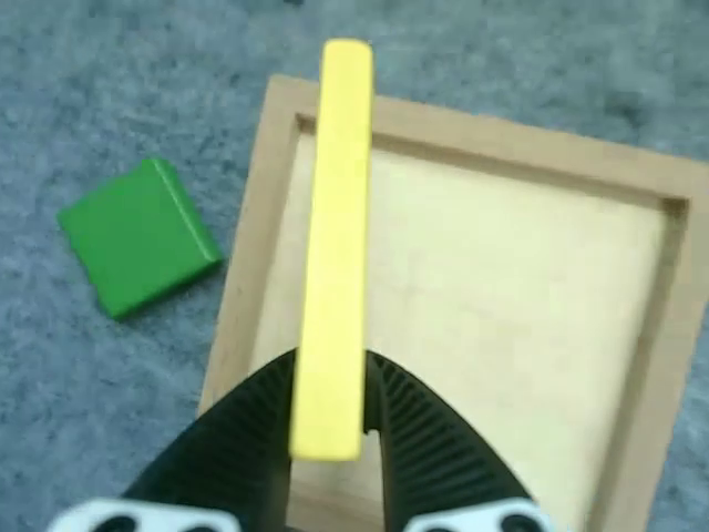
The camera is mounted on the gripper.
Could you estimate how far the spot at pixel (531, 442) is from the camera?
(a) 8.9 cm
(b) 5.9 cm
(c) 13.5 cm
c
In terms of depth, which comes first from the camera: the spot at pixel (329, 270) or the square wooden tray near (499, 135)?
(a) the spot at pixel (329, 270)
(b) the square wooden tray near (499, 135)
a
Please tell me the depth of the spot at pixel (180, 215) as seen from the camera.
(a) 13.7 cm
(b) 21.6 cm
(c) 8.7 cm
a
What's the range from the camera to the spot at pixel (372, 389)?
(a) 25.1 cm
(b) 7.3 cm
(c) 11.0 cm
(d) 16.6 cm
c
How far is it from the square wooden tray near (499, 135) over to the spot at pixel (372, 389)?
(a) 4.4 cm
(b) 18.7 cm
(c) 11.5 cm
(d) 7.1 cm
d
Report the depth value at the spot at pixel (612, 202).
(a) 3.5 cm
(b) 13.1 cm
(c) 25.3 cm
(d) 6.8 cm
b
